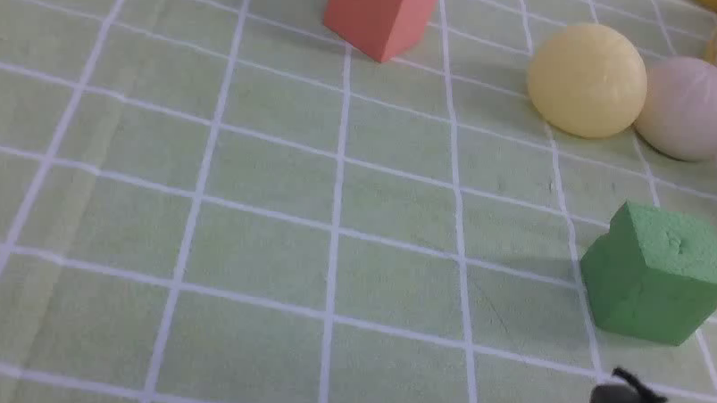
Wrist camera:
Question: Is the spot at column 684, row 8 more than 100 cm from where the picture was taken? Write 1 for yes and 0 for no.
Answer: 0

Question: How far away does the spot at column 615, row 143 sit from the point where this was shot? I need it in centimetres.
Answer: 37.6

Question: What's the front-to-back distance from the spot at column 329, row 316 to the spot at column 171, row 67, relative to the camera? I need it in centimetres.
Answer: 6.4

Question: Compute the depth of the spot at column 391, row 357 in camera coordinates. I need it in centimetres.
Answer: 24.7

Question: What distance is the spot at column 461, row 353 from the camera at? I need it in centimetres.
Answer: 25.7

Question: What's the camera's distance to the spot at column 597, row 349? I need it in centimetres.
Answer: 27.8

